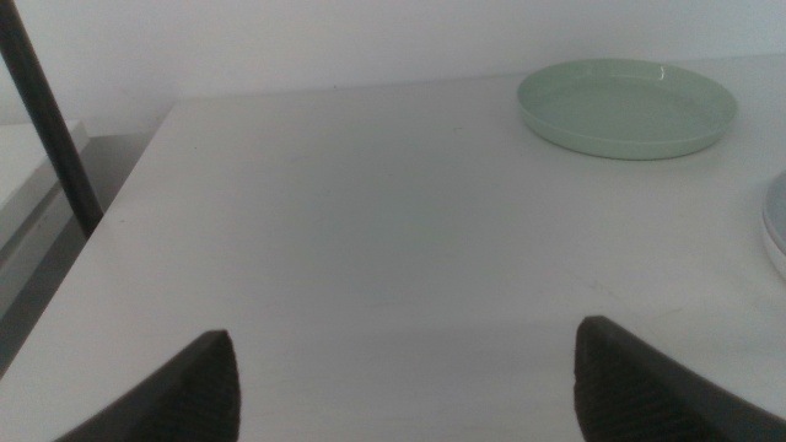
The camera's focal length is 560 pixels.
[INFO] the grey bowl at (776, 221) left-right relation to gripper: Right.
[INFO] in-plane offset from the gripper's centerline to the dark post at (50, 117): Left by 230 mm; up by 4 mm.
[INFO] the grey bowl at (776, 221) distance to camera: 369 mm.
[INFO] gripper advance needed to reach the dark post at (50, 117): 271 mm.
